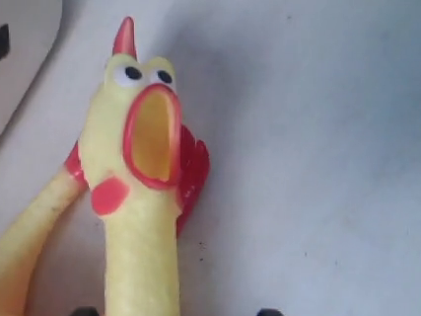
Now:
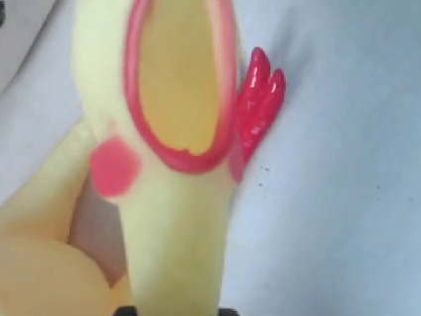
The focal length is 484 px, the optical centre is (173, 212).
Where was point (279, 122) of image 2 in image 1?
[210, 203]
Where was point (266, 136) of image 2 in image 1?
[200, 216]
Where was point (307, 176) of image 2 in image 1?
[238, 248]
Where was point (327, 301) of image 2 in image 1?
out of view
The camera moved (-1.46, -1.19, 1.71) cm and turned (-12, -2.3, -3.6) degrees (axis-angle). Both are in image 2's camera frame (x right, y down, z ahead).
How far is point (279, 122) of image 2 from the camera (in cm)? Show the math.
Same point in image 1: (210, 203)
Lens distortion: small
With the camera's turn undone = (210, 203) rotated by (12, 2.3, 3.6) degrees = (235, 103)
Shift in x = 235 - 279 = -44 px
Pixels from centre = 235 - 173 = 62 px
Depth = (focal length · move right - pixels from centre · move ahead) / shift = (484 · (-1.46) - 62 · 1.71) / (-44) = (-706.64 - 106.02) / (-44) = -812.66 / (-44) = 18.5 cm
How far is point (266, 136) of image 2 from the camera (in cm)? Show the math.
Same point in image 1: (200, 216)
Lens distortion: small
With the camera's turn undone = (200, 216) rotated by (12, 2.3, 3.6) degrees = (223, 116)
Shift in x = 223 - 266 = -43 px
Pixels from centre = 223 - 173 = 50 px
Depth = (focal length · move right - pixels from centre · move ahead) / shift = (484 · (-1.46) - 50 · 1.71) / (-43) = (-706.64 - 85.5) / (-43) = -792.14 / (-43) = 18.4 cm
